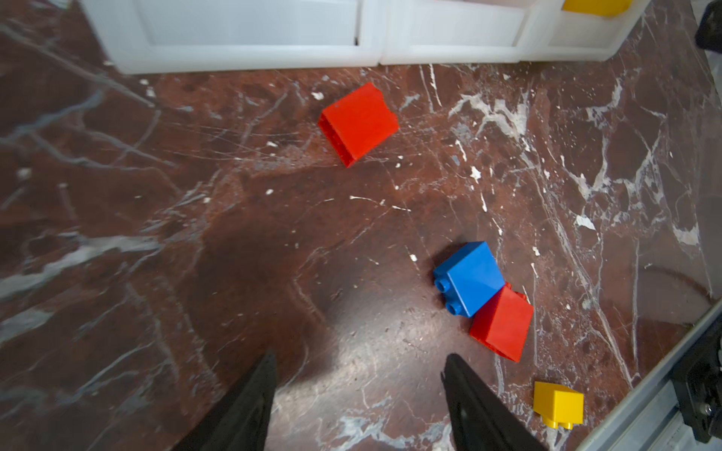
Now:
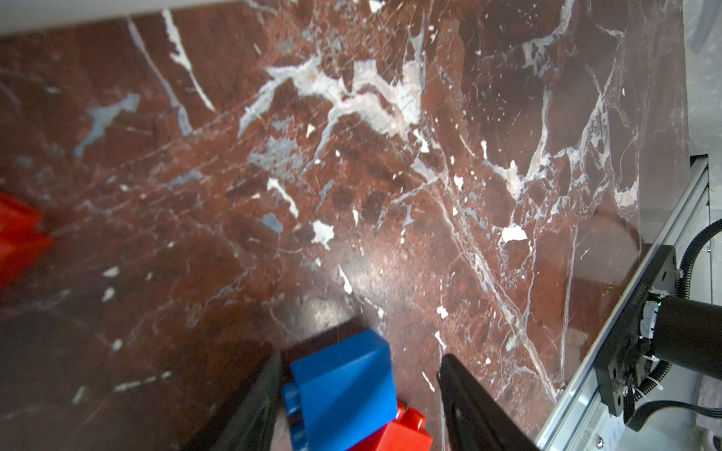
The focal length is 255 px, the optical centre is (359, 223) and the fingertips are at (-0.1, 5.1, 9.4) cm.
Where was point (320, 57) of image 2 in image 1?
[481, 94]
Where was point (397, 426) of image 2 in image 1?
[512, 290]
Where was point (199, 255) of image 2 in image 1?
[428, 163]
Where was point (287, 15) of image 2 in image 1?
[470, 75]
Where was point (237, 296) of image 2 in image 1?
[438, 187]
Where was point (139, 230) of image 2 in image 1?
[411, 144]
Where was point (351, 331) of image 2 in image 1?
[484, 233]
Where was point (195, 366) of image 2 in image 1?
[419, 213]
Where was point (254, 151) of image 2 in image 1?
[452, 126]
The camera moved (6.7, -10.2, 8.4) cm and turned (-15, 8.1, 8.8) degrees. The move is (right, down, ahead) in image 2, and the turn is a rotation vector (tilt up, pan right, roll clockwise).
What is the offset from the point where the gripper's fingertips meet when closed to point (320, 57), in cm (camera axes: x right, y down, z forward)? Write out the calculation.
In image 1: (481, 94)
Lens distortion: small
With the camera's turn undone = (481, 94) rotated by (15, -8.1, -8.8) degrees = (429, -12)
Disparity in x = 429 - 320 = 109 px
Pixels from centre = 429 - 359 = 70 px
Depth = (focal length * move right - pixels from centre * move ahead) / disparity = (255 * 6.7 - 70 * 8.4) / 109 = (1708.5 - 588) / 109 = 1120.5 / 109 = 10.3 cm
Right of the camera ≈ -1.6 cm
Down from the camera ≈ -6.3 cm
From the fingertips = (right, down, depth) - fingertips = (-1.6, -6.3, 10.3) - (-0.1, 5.1, 9.4) = (-1.5, -11.4, 0.9) cm
Between the fingers? no
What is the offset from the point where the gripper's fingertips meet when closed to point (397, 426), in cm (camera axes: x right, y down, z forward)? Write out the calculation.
In image 1: (512, 290)
Lens distortion: small
With the camera's turn undone = (512, 290) rotated by (15, -8.1, -8.8) degrees = (467, 200)
Disparity in y = 200 - 426 = -226 px
Pixels from centre = 200 - 223 = -23 px
Depth = (focal length * move down - pixels from centre * move ahead) / disparity = (255 * (-10.2) - (-23) * 8.4) / (-226) = (-2601 - (-193.2)) / (-226) = -2407.8 / (-226) = 10.7 cm
Right of the camera ≈ 1.6 cm
Down from the camera ≈ 8.0 cm
From the fingertips = (right, down, depth) - fingertips = (1.6, 8.0, 10.7) - (-0.1, 5.1, 9.4) = (1.7, 2.9, 1.3) cm
Between the fingers? no
